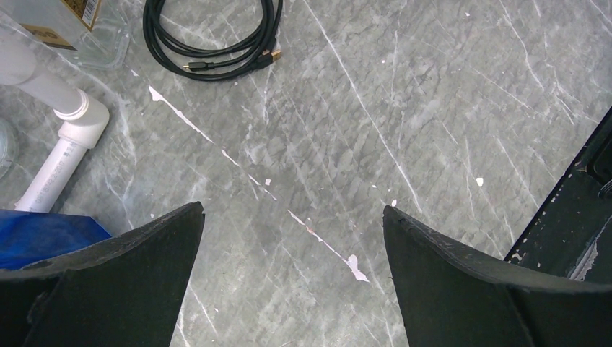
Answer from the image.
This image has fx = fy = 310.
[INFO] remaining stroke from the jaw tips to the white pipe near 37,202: 0.087m.
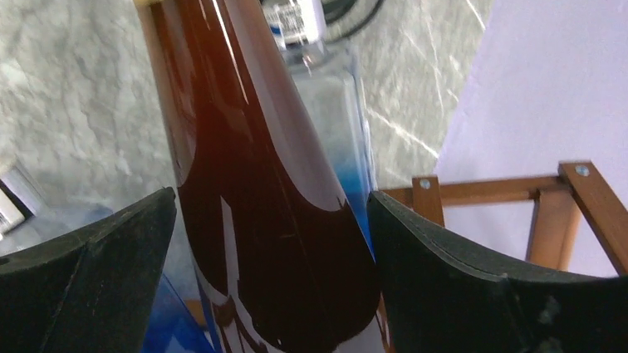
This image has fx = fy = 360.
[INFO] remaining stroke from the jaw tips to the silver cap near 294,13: 0.078m.
